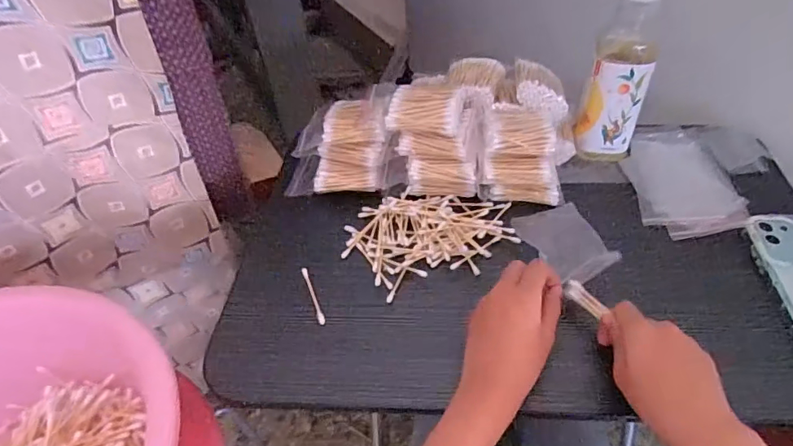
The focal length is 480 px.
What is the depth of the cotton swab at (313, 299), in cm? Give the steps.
Edge pixels: (304, 267), (323, 325)
Physical size ≈ 5.7 cm
Size in the image = √((323 - 304)² + (325 - 267)²) = 61 px
Depth = focal length · physical size / size in the image = 480 · 5.7 / 61 = 44.9 cm
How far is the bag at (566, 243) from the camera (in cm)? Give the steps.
Edge pixels: (511, 220), (621, 257)
Physical size ≈ 11.2 cm
Size in the image = √((621 - 511)² + (257 - 220)²) = 116 px
Depth = focal length · physical size / size in the image = 480 · 11.2 / 116 = 46.3 cm
